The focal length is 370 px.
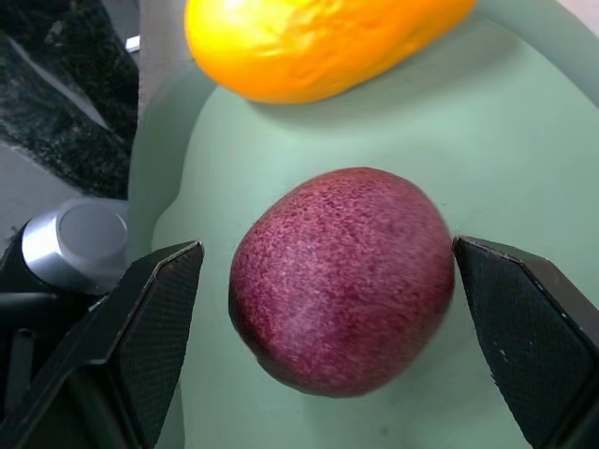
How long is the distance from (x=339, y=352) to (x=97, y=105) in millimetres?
910

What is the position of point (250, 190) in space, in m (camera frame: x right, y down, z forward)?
(-0.018, -0.014, 0.155)

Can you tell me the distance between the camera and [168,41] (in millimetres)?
224

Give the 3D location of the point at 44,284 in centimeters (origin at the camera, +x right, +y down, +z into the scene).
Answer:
(-19.0, 4.7, 27.9)

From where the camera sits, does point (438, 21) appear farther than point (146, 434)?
Yes

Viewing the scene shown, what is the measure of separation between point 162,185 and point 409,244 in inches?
4.96

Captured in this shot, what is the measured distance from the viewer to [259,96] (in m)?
0.15

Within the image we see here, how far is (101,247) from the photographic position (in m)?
0.33

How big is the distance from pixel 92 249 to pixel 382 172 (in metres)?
0.30

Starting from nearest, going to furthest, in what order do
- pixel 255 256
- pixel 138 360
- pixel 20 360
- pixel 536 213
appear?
pixel 138 360 → pixel 255 256 → pixel 536 213 → pixel 20 360

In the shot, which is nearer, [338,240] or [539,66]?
[338,240]

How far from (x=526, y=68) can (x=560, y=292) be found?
123mm

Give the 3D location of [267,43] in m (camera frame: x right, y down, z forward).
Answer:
(-0.009, -0.063, 0.128)

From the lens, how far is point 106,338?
2.24 inches

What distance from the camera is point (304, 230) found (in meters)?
0.08

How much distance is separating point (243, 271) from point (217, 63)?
89 millimetres

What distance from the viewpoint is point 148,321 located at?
6.5 centimetres

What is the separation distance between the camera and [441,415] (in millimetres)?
101

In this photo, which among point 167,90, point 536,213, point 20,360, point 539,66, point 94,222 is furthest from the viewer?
point 94,222

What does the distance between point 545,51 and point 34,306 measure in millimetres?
337

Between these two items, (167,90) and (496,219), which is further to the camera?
(167,90)

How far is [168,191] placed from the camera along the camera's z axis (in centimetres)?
16.8

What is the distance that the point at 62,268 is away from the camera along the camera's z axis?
28.7 cm
